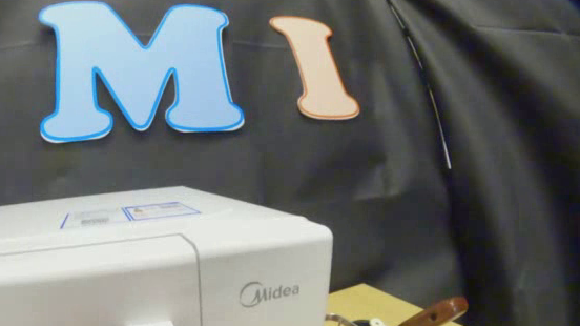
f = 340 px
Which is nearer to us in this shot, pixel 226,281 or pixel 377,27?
Pixel 226,281
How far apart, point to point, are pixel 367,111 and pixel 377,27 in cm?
37.1 cm
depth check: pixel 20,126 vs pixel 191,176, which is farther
Pixel 191,176
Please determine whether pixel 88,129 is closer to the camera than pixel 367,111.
Yes
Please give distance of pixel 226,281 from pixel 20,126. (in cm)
48.9 cm
